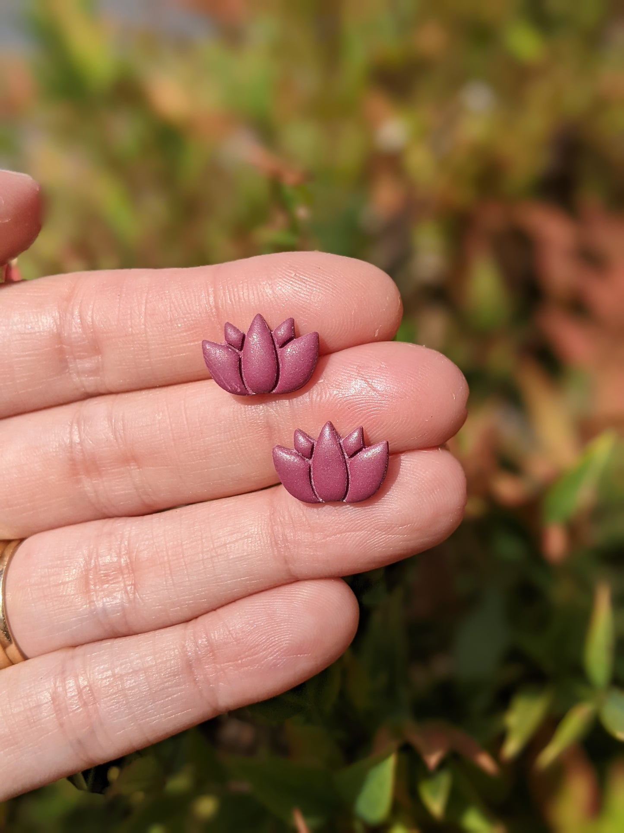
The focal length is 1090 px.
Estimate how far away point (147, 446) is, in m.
0.177
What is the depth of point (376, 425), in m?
0.167
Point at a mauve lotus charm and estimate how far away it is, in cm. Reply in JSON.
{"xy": [331, 467], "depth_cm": 16.5}
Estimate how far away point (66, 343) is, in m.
0.179
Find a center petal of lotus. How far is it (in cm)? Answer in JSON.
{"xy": [259, 357], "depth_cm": 16.7}
